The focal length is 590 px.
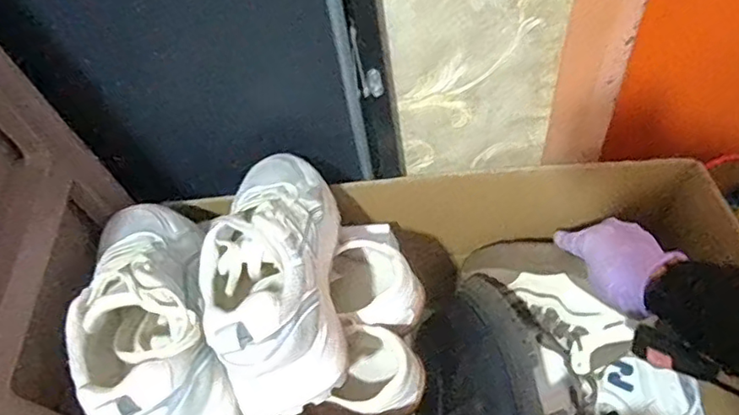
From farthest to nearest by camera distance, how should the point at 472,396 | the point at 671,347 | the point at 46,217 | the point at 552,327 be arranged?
1. the point at 552,327
2. the point at 472,396
3. the point at 46,217
4. the point at 671,347

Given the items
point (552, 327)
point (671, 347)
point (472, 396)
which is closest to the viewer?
point (671, 347)

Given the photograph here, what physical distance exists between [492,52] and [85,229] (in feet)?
1.339

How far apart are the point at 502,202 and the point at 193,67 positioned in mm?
374

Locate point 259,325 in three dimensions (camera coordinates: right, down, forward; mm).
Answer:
(-69, 77, 394)

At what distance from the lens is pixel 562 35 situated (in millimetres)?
503

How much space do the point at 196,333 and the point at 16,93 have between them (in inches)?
9.12

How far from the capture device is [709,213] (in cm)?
55.9

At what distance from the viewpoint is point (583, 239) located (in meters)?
0.568

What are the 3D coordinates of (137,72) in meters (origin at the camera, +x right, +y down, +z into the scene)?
(-0.197, -0.117, 0.549)

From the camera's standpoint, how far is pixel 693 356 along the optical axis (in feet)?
1.460

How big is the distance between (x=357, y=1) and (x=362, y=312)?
25.7cm

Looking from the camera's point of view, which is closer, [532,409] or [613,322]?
[532,409]

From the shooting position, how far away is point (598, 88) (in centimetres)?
55.9

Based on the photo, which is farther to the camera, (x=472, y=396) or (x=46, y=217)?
(x=472, y=396)

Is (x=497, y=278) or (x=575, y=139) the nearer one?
(x=575, y=139)

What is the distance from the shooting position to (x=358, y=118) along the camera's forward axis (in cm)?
54.6

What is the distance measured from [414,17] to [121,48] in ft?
0.816

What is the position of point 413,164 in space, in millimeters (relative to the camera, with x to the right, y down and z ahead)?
(51, -47, 649)

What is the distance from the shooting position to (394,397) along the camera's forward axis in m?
0.483

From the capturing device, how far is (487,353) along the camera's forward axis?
22.98 inches

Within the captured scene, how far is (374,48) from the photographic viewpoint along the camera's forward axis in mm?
501

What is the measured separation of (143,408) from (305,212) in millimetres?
187
